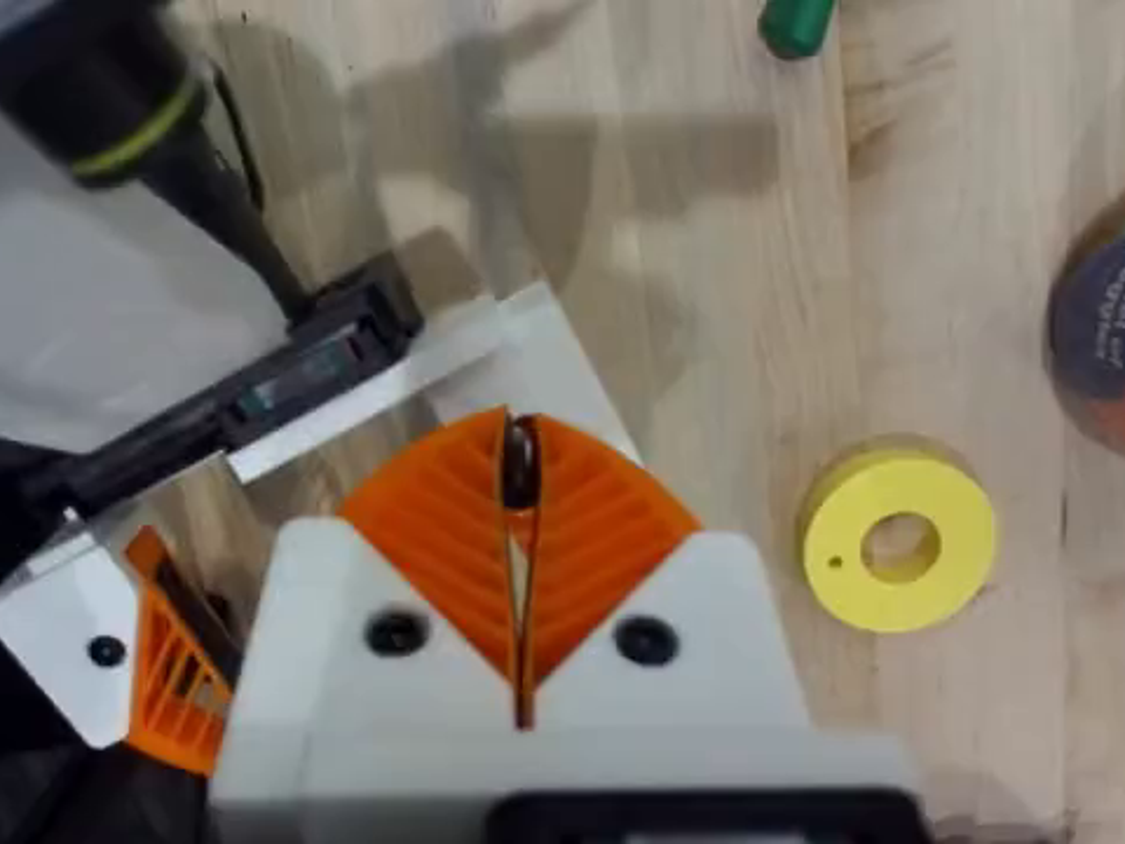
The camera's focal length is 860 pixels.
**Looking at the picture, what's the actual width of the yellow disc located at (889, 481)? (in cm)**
It's about 8.7 centimeters across.

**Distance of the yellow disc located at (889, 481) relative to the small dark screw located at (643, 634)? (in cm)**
I get 31.4 centimeters.

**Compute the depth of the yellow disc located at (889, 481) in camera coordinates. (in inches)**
15.3 inches from the camera.

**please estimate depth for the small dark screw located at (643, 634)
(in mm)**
117 millimeters.

